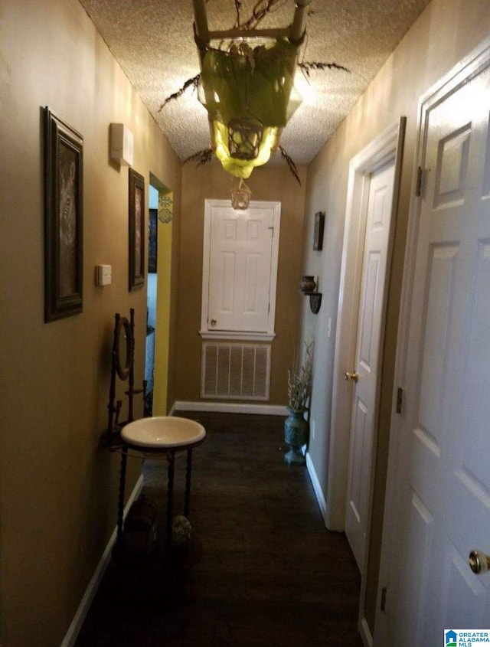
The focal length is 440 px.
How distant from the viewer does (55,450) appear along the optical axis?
152 cm

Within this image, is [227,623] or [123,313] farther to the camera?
[123,313]

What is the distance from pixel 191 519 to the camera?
8.75 ft

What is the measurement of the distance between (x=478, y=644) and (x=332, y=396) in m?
1.73

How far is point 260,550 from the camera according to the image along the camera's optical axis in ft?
7.95

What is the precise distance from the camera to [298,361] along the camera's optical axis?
4.25 m

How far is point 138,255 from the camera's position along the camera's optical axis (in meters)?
2.61

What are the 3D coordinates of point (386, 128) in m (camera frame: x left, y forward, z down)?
(-0.59, 1.83, -0.81)

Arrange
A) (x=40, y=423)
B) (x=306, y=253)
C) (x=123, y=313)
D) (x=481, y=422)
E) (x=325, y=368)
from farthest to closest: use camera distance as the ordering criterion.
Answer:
(x=306, y=253)
(x=325, y=368)
(x=123, y=313)
(x=40, y=423)
(x=481, y=422)

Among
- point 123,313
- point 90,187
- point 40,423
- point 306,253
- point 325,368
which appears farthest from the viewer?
point 306,253

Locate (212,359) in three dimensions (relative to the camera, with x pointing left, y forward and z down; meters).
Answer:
(0.34, 4.54, 0.37)

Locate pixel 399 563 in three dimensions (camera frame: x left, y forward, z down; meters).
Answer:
(-0.53, 1.52, 0.83)

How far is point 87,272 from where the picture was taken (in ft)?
5.82

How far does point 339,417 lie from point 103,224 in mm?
1671

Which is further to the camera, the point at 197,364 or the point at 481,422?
the point at 197,364

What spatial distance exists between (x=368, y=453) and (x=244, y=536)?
906 millimetres

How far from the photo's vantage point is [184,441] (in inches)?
73.7

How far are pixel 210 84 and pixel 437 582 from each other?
1.66 m

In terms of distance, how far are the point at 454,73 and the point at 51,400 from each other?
1.57 m

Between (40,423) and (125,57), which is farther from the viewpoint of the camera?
(125,57)

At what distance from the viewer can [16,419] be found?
123cm

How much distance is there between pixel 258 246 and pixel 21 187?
3290 millimetres

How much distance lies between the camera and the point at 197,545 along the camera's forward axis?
2141 millimetres
